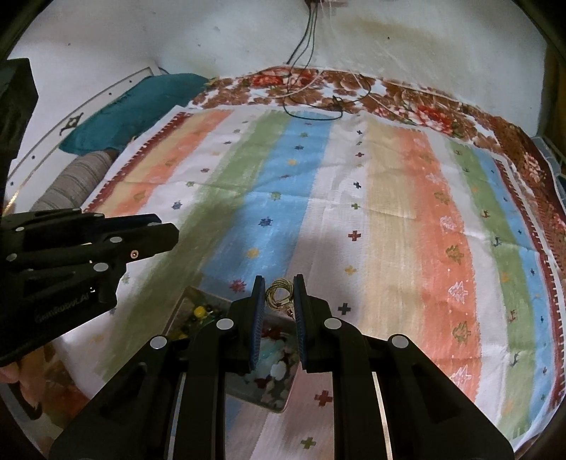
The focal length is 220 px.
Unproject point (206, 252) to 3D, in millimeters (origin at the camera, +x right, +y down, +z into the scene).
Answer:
(-118, 32, 321)

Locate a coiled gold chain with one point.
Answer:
(280,294)

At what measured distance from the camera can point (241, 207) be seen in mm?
376

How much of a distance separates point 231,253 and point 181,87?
0.856m

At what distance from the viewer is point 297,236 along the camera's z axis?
328 millimetres

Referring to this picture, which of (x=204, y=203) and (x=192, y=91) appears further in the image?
(x=192, y=91)

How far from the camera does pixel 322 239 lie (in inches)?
12.60

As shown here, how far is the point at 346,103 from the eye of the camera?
0.630 metres

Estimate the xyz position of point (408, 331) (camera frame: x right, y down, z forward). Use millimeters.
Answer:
(159, 126, 221)

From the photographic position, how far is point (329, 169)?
0.417 metres

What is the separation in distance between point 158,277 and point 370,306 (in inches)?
12.03

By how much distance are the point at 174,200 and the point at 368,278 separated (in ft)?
1.245

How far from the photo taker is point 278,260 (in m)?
0.306

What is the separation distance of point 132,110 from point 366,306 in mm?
937

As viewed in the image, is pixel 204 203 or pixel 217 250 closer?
pixel 217 250

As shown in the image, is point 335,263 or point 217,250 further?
point 217,250

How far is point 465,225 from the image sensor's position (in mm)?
312

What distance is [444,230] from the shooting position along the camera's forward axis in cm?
30.8
